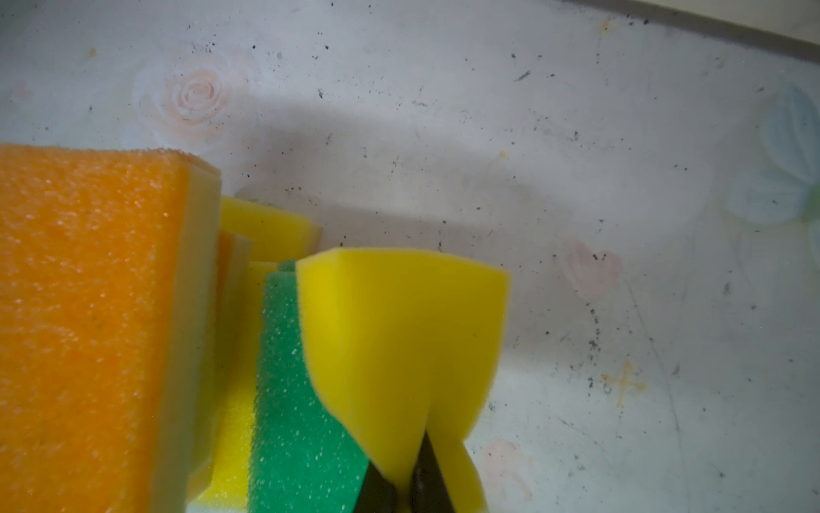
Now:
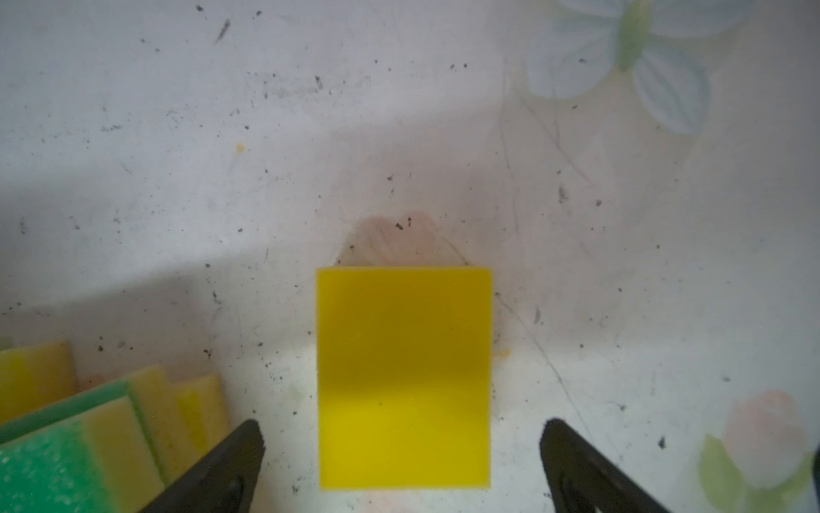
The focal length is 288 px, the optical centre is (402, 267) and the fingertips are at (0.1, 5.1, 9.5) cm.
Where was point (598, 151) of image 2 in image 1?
[765, 270]
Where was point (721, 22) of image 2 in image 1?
out of view
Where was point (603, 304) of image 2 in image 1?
[732, 385]
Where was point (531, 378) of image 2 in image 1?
[655, 416]
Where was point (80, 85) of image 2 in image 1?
[411, 68]
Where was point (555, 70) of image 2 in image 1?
[751, 200]
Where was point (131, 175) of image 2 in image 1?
[418, 139]
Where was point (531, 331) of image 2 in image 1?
[667, 379]
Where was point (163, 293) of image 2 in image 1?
[403, 226]
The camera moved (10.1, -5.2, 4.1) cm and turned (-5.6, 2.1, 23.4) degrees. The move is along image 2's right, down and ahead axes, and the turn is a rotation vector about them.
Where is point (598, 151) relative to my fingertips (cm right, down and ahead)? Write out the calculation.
Same point in image 1: (765, 270)
Lens distortion: small
With the camera's turn undone = (765, 270) rotated by (5.6, -2.1, -23.4) degrees = (715, 103)
Disparity in x = 715 - 598 = 117 px
Pixels from centre = 715 - 402 = 313 px
Depth = (focal length × move right - pixels from centre × move ahead) / disparity = (288 × 10.1 - 313 × 4.1) / 117 = (2908.8 - 1283.3) / 117 = 1625.5 / 117 = 13.9 cm
Right of the camera ≈ 9.5 cm
Down from the camera ≈ -5.3 cm
From the fingertips = (right, down, depth) - fingertips = (9.5, -5.3, 13.9) - (0.1, 5.1, 9.5) = (9.4, -10.4, 4.4) cm
Between the fingers? no
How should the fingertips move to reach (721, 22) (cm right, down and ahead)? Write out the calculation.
Same point in image 1: out of view, so can't triangulate
Depth by eye ≈ 13.3 cm
Right of the camera ≈ 14.7 cm
Down from the camera ≈ -10.6 cm
From the fingertips = (right, down, depth) - fingertips = (14.7, -10.6, 13.3) - (0.1, 5.1, 9.5) = (14.6, -15.7, 3.8) cm
Between the fingers? no
